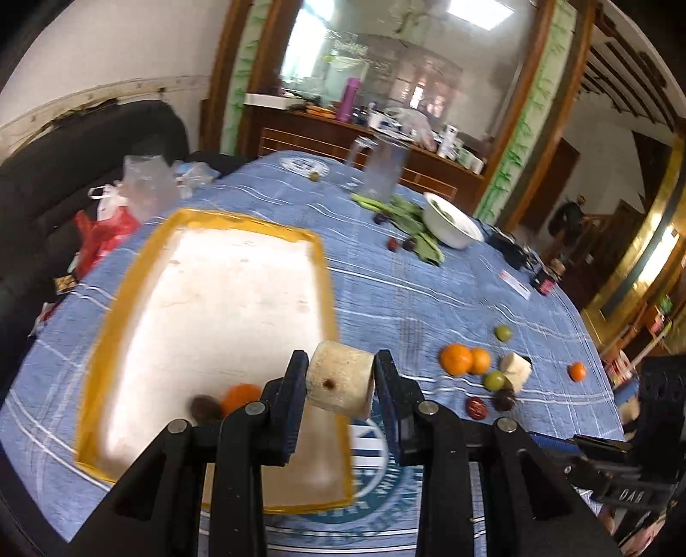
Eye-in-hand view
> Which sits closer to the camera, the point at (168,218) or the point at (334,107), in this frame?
The point at (168,218)
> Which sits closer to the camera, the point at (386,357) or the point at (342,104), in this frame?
The point at (386,357)
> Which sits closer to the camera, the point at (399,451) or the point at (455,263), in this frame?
The point at (399,451)
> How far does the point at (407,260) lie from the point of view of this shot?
40.3 cm
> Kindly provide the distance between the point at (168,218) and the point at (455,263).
46.0 cm
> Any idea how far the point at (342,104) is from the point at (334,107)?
10.1 cm
